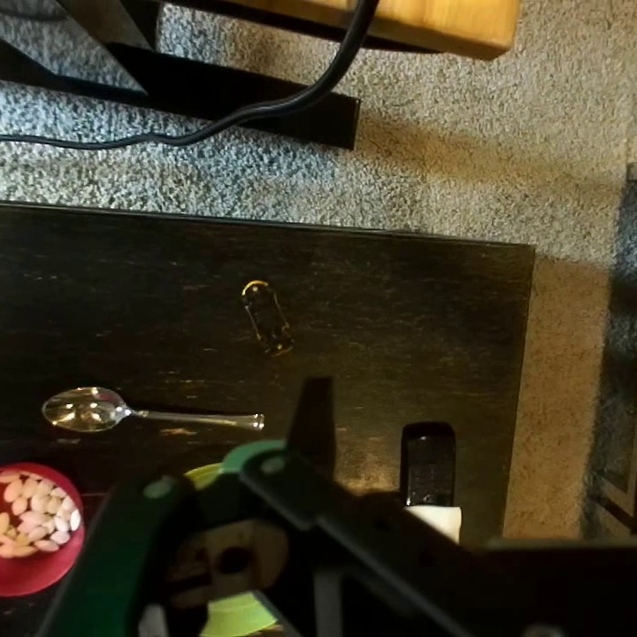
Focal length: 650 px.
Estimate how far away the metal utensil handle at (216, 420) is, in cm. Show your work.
Physical span ~ 11.5 cm
Endpoints: (141, 418), (263, 422)
Span in the image = sqrt((263 - 141)**2 + (422 - 418)**2) = 122 px
Distance from the camera = focal length * physical span / span in the image = 650 * 11.5 / 122 = 61.3 cm
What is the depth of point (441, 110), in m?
1.04
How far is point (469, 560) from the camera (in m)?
0.08
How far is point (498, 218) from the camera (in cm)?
109.2
